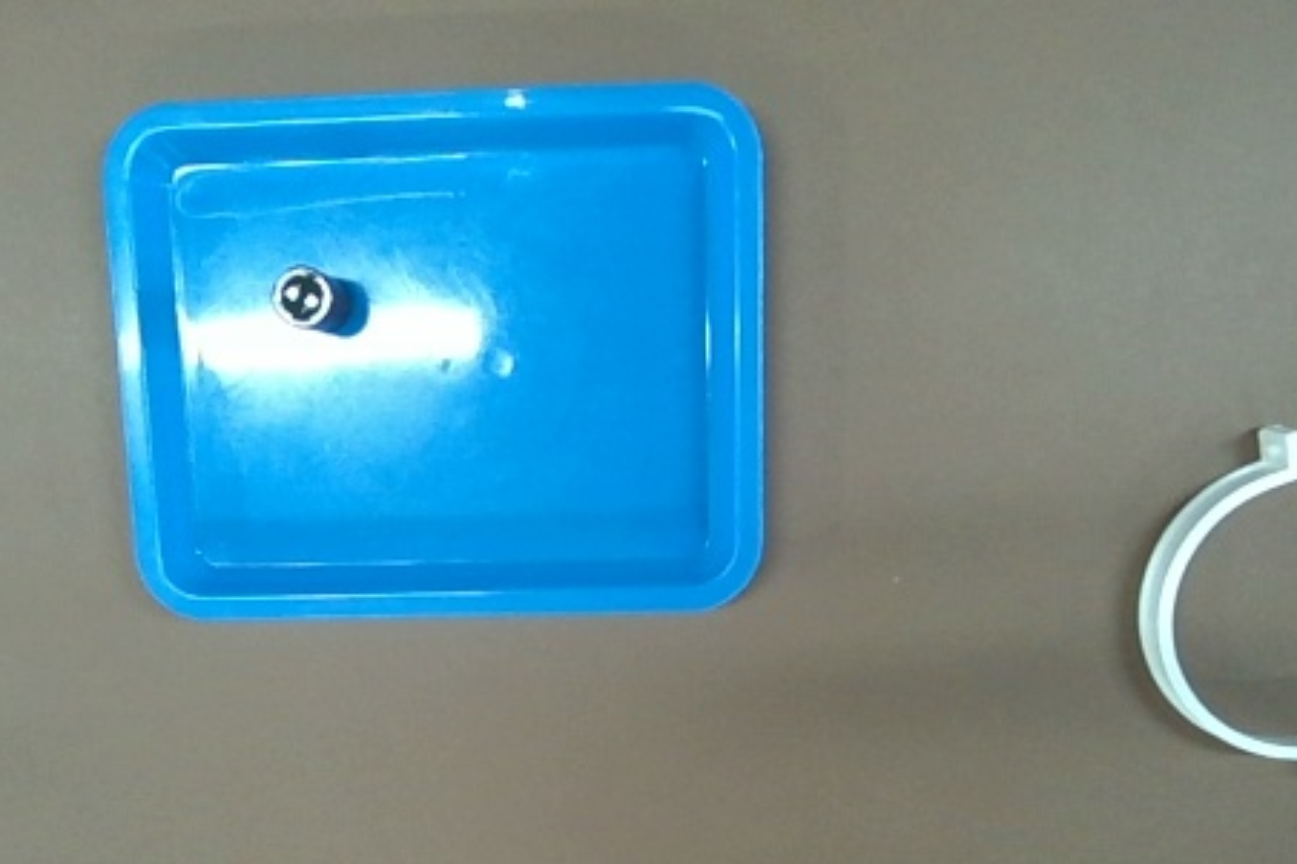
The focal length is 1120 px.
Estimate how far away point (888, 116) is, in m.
0.570
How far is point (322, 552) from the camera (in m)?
0.616
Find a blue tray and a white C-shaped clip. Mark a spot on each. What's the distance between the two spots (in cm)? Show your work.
Blue tray: pixel (517, 426), depth ≈ 60.2 cm
White C-shaped clip: pixel (1284, 446), depth ≈ 56.9 cm
Offset across the image ≈ 39.7 cm
Depth offset = 60.2 - 56.9 = 3.3 cm
Total distance = √(offset across the image² + depth offset²) = √(39.7² + 3.3²) = 39.8 cm
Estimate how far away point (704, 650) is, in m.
0.620
